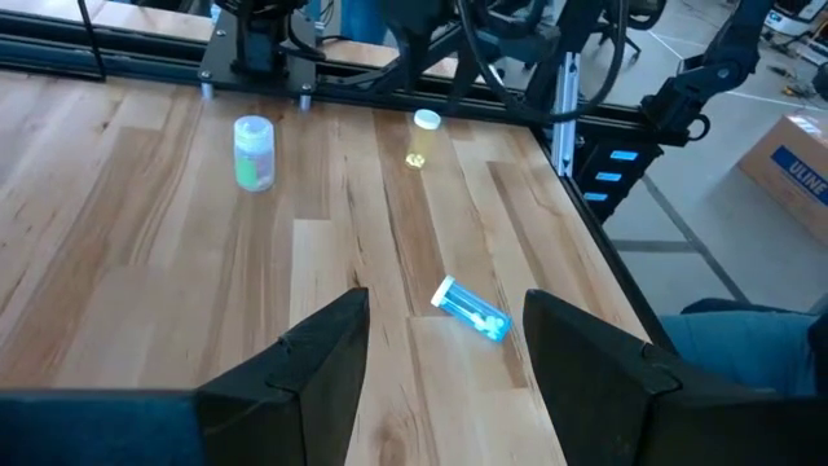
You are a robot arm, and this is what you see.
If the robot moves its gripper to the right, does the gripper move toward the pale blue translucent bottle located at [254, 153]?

No

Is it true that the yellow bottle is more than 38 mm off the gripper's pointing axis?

No

